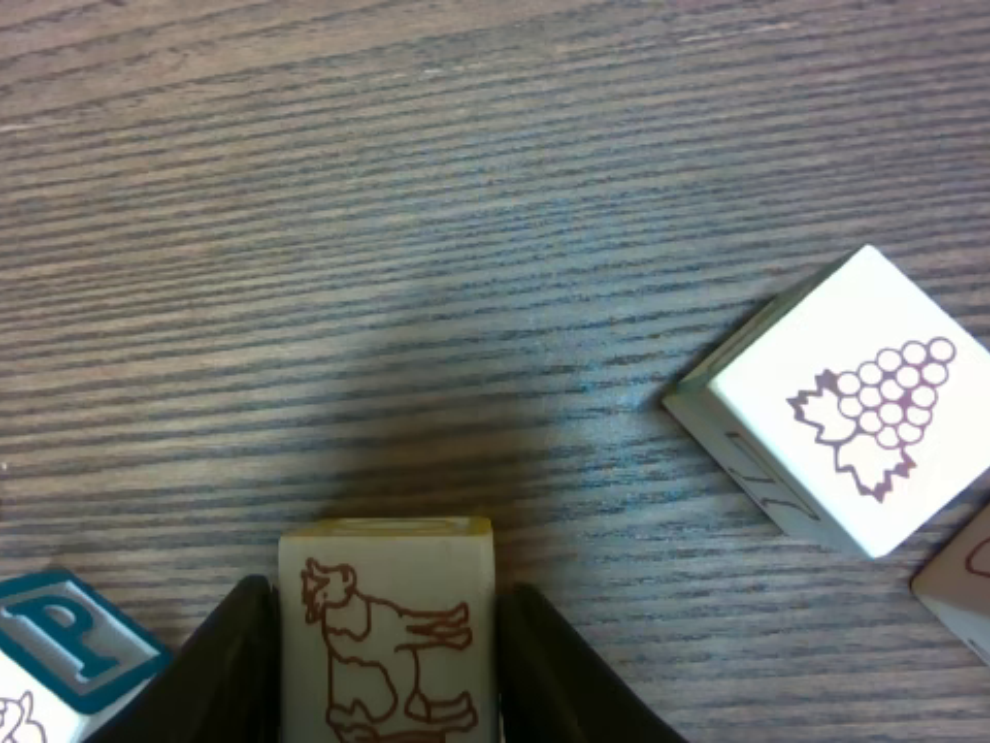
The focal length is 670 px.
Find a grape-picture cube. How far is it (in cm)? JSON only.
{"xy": [867, 403], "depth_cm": 8.6}
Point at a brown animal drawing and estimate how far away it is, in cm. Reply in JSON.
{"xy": [386, 644], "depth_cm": 8.3}
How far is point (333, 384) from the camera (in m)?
0.13
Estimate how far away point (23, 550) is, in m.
0.13
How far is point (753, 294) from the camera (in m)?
0.12
